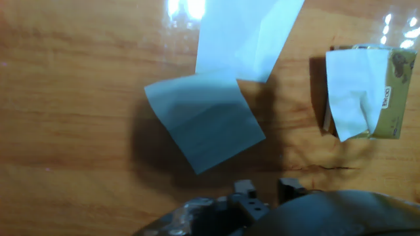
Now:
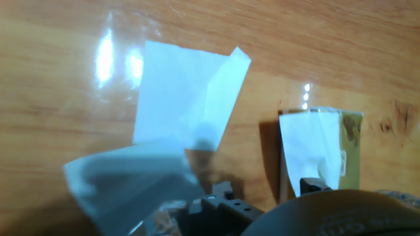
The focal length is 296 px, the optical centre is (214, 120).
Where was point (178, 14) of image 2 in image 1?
out of view
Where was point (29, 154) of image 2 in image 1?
[119, 79]
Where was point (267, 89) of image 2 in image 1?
[320, 25]
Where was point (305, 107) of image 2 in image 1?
[356, 44]
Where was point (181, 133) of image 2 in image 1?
[236, 66]
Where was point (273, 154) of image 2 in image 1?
[321, 88]
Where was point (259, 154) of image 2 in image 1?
[307, 87]
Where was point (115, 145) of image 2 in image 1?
[181, 74]
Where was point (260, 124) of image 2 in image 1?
[310, 59]
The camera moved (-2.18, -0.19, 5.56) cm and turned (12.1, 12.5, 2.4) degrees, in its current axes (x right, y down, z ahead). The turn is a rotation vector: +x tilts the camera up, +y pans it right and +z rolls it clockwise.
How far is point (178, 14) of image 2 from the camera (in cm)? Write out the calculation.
In image 1: out of view, so can't triangulate
Estimated depth ≈ 34.6 cm
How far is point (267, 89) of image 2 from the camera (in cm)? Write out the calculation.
In image 1: (320, 25)
Lens distortion: small
Corrected for the turn = (320, 25) rotated by (-12.1, -12.5, -2.4) degrees = (246, 91)
Disparity in x = 246 − 267 = -21 px
Pixels from centre = 246 − 214 = 32 px
Depth = (focal length × move right − pixels from centre × move ahead) / disparity = (296 × (-2.18) − 32 × 5.56) / (-21) = (-645.28 − 177.92) / (-21) = -823.2 / (-21) = 39.2 cm
